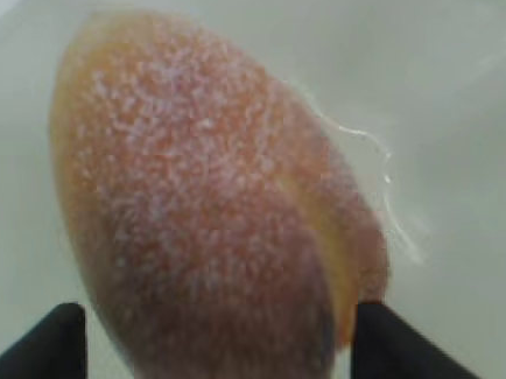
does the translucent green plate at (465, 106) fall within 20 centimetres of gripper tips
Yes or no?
yes
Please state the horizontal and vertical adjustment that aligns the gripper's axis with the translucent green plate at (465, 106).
right 8.5 centimetres / up 2.9 centimetres
